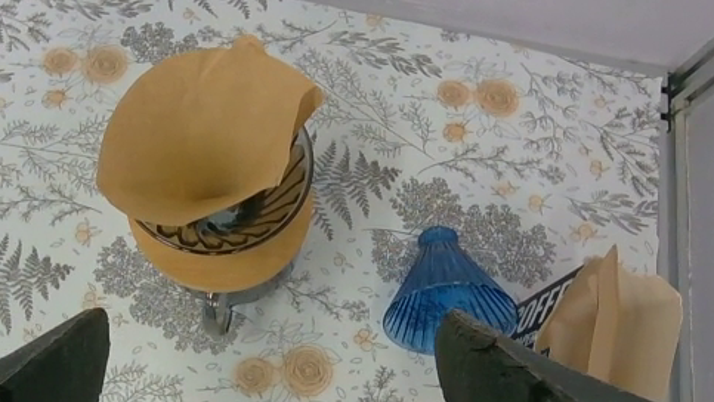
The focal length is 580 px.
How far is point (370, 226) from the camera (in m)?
0.488
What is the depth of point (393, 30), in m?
0.546
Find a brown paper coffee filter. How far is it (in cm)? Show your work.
Location: (200, 132)
Edges: (139, 219), (266, 54)
Size in pixels = sqrt((266 - 139)^2 + (219 - 54)^2) = 208 px
Actual size: about 11.2 cm
Distance from the camera = focal length * actual size / size in pixels = 580 * 11.2 / 208 = 31.2 cm
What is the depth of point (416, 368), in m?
0.455
